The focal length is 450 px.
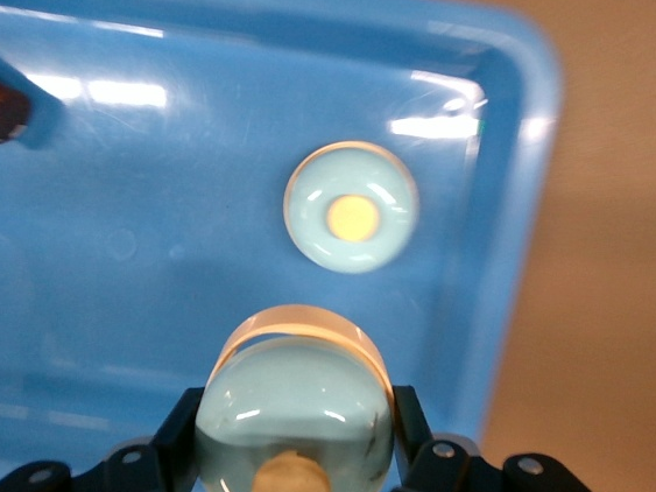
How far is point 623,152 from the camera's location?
226 mm

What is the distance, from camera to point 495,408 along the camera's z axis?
256 mm

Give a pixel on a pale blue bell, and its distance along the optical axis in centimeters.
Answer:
(294,420), 11.7 centimeters

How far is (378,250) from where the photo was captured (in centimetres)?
20.0

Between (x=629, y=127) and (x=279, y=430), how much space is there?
223 mm

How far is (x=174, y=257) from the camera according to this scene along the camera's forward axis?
0.782 feet

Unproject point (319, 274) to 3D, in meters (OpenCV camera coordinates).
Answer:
(-0.004, 0.015, 0.239)

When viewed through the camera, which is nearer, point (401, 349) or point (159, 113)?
point (159, 113)

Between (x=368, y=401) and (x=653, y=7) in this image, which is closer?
(x=368, y=401)

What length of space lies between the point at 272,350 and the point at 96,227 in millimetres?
155

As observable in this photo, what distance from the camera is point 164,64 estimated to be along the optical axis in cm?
21.7

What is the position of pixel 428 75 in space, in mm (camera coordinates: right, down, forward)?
(48, -82, 216)

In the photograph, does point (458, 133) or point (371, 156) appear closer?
point (371, 156)

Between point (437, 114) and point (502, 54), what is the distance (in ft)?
0.13

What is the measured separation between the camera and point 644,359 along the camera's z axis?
25.0 cm

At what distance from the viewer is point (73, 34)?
0.21 metres

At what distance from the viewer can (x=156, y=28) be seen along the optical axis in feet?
0.69

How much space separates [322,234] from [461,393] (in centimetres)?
10.5
